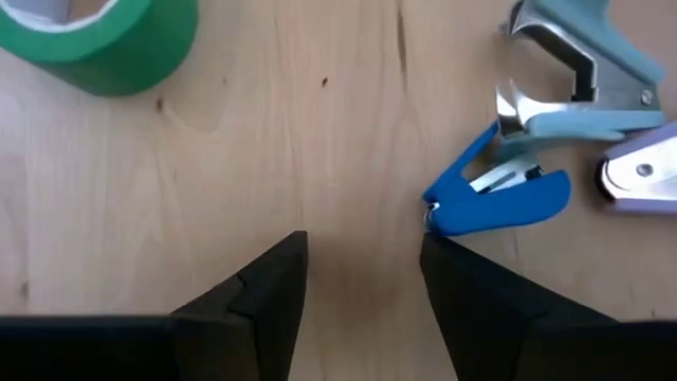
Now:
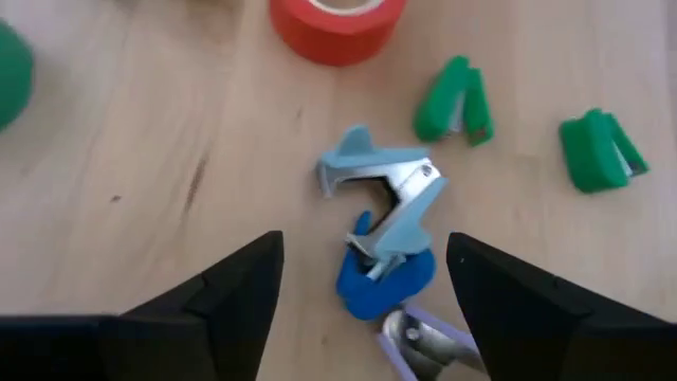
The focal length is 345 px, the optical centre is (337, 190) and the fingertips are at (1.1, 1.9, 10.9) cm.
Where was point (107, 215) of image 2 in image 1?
[323, 101]
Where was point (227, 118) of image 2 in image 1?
out of view
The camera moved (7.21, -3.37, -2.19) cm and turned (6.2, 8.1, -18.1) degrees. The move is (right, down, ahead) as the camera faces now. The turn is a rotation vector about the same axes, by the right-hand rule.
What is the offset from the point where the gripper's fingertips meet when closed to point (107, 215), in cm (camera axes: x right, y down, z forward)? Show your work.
Same point in image 1: (323, 101)
Lens distortion: small
With the camera's turn undone = (323, 101) rotated by (-6.2, -8.1, 18.1) degrees = (298, 131)
Parallax in x = 298 − 107 = 191 px
Pixels from centre = 298 − 337 = -39 px
Depth = (focal length × move right − pixels from centre × move ahead) ÷ parallax = (345 × 7.21 − (-39) × (-2.19)) ÷ 191 = (2487.45 − 85.41) ÷ 191 = 2402.04 ÷ 191 = 12.6 cm
Right of the camera = (x − centre x) × depth ÷ focal length = (107 − 337) × 12.6 ÷ 345 = -8.4 cm
Down from the camera = (y − centre y) × depth ÷ focal length = (215 − 190) × 12.6 ÷ 345 = 0.9 cm
Offset = (right, down, depth) − fingertips = (-8.4, 0.9, 12.6) − (1.1, 1.9, 10.9) = (-9.5, -1.0, 1.7) cm
Would closing now pinch that exact spot? no
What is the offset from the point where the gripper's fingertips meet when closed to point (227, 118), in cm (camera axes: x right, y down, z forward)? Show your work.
Same point in image 1: out of view, so can't triangulate
Estimated depth ≈ 14.9 cm
Right of the camera = (x − centre x) × depth ÷ focal length = (227 − 337) × 14.9 ÷ 345 = -4.8 cm
Down from the camera = (y − centre y) × depth ÷ focal length = (118 − 190) × 14.9 ÷ 345 = -3.1 cm
Offset = (right, down, depth) − fingertips = (-4.8, -3.1, 14.9) − (1.1, 1.9, 10.9) = (-5.9, -5.0, 4.0) cm
Would closing now pinch that exact spot? no
